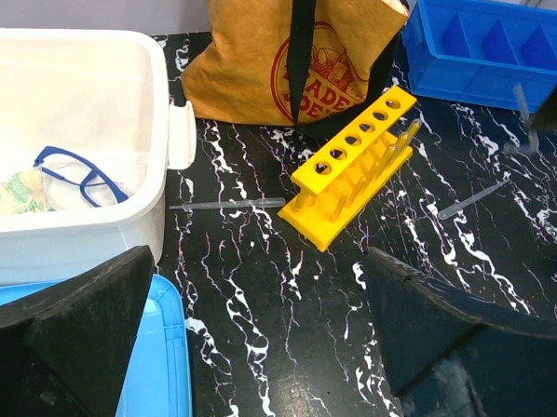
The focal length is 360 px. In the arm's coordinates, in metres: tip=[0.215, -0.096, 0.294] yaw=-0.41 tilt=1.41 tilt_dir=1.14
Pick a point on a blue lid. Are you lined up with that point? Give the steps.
Blue lid: at (156, 389)
Where the gripper would land if lowered vertically: (233, 360)
Gap right in the picture ~ -0.076 m
Gap up in the picture ~ -0.031 m
Picture right, in the arm's axes = (cos(yaw), sin(yaw)) = (cos(-0.41), sin(-0.41)) = (0.917, -0.399)
Picture up, in the arm's axes = (-sin(yaw), cos(yaw)) = (0.399, 0.917)
Move = gap right * picture right + gap up * picture up = -0.076 * (0.917, -0.399) + (-0.031) * (0.399, 0.917) = (-0.082, 0.002) m
New position = tip + move = (0.215, -0.096) + (-0.082, 0.002) = (0.133, -0.094) m
Distance to move = sqrt((-0.082)**2 + 0.002**2) = 0.082 m
Lined up (within 0.02 m)? 0.082 >= 0.02, so no
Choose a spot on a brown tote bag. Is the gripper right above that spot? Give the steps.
Brown tote bag: at (299, 55)
Where the gripper would land if lowered vertically: (233, 360)
Gap right in the picture ~ 0.063 m
Gap up in the picture ~ 0.336 m
Picture right, in the arm's axes = (cos(yaw), sin(yaw)) = (cos(-0.41), sin(-0.41)) = (0.917, -0.399)
Picture up, in the arm's axes = (-sin(yaw), cos(yaw)) = (0.399, 0.917)
Move = gap right * picture right + gap up * picture up = 0.063 * (0.917, -0.399) + 0.336 * (0.399, 0.917) = (0.192, 0.283) m
New position = tip + move = (0.215, -0.096) + (0.192, 0.283) = (0.407, 0.187) m
Distance to move = sqrt(0.192**2 + 0.283**2) = 0.342 m
Lined up (within 0.02 m)? 0.342 >= 0.02, so no
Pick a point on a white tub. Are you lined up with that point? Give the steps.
White tub: at (82, 91)
Where the gripper would land if lowered vertically: (233, 360)
Gap right in the picture ~ -0.193 m
Gap up in the picture ~ 0.276 m
Picture right, in the arm's axes = (cos(yaw), sin(yaw)) = (cos(-0.41), sin(-0.41)) = (0.917, -0.399)
Picture up, in the arm's axes = (-sin(yaw), cos(yaw)) = (0.399, 0.917)
Move = gap right * picture right + gap up * picture up = -0.193 * (0.917, -0.399) + 0.276 * (0.399, 0.917) = (-0.067, 0.330) m
New position = tip + move = (0.215, -0.096) + (-0.067, 0.330) = (0.148, 0.234) m
Distance to move = sqrt((-0.067)**2 + 0.330**2) = 0.337 m
Lined up (within 0.02 m)? 0.337 >= 0.02, so no
